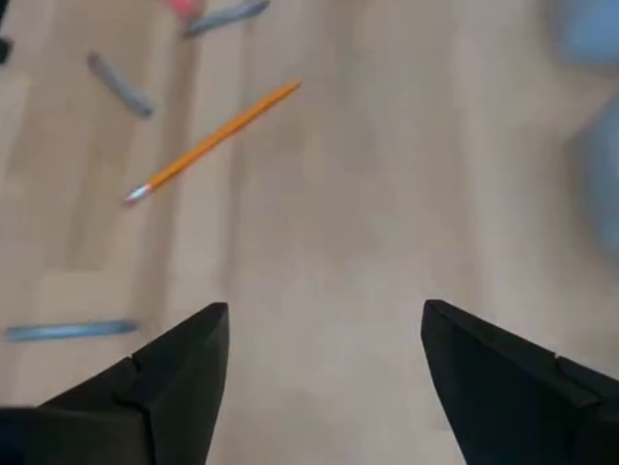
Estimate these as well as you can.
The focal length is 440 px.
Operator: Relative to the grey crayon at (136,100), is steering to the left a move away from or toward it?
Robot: toward
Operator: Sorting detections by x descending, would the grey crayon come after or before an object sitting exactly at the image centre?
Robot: after
